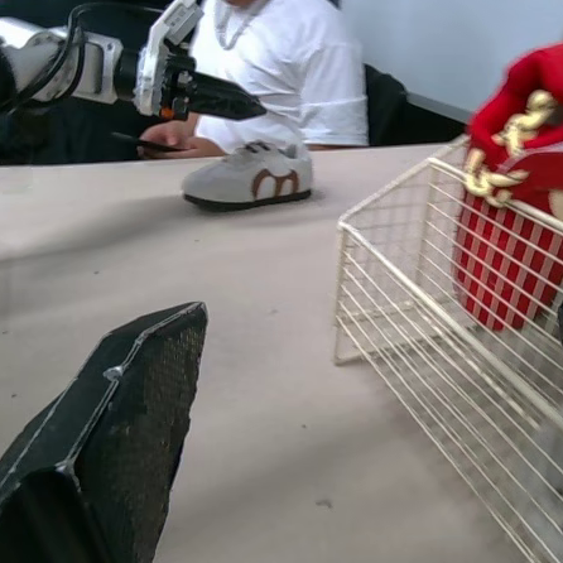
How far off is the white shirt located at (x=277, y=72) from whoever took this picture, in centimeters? 98.9 centimeters
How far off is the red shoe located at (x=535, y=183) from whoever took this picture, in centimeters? 23.8 centimeters
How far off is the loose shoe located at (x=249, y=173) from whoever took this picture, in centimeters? 54.9 centimeters
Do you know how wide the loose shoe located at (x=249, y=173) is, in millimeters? 71 millimeters
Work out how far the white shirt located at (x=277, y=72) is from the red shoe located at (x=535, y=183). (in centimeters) 86.0 centimeters
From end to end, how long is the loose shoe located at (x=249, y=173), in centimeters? 14.8 centimeters
